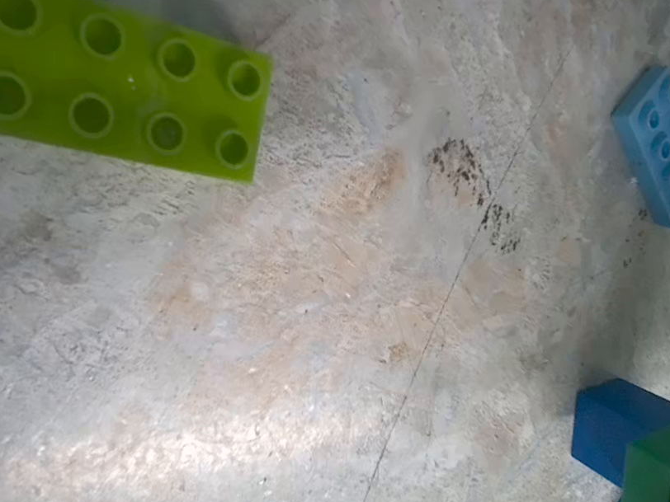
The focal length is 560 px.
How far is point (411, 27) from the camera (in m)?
0.185
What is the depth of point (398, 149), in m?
0.190
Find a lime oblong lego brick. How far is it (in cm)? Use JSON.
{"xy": [87, 76], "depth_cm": 12.4}
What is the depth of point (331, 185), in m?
0.180
